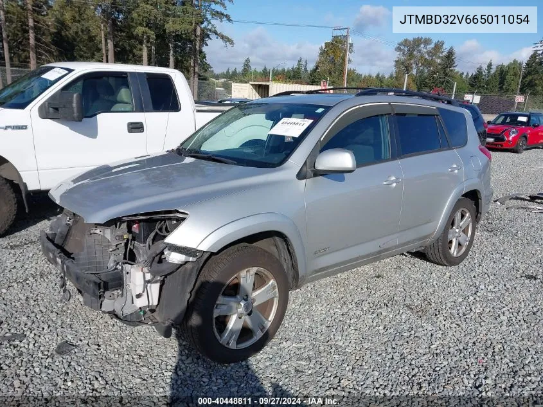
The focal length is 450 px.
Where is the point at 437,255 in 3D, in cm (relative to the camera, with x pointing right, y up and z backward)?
(183, -57, -497)

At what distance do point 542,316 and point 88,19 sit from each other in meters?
56.2

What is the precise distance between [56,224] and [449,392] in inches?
119

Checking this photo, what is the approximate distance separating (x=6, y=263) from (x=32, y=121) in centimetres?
173

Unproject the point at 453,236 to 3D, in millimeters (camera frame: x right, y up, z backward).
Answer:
(2010, -369, -4984)

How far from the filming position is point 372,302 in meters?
4.19

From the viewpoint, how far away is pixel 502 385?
3.05 meters

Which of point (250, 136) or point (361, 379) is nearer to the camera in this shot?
point (361, 379)

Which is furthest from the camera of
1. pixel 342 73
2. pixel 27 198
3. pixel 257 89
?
pixel 342 73

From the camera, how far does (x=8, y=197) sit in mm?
5258

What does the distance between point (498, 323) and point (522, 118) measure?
17394 mm

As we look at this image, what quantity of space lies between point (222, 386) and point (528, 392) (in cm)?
201

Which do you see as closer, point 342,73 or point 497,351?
point 497,351

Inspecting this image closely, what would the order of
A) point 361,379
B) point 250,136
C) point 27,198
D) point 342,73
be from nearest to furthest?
point 361,379, point 250,136, point 27,198, point 342,73

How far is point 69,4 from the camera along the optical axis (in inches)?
1870

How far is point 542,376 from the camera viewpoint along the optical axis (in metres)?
3.15

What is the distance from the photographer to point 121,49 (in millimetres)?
48844

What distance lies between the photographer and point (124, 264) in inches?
113

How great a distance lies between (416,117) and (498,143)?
15008 millimetres

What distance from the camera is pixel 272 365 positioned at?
3.16 meters

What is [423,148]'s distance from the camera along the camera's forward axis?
4488 millimetres

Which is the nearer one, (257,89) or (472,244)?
(472,244)

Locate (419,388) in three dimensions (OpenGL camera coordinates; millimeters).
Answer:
(977, -1220, -2982)
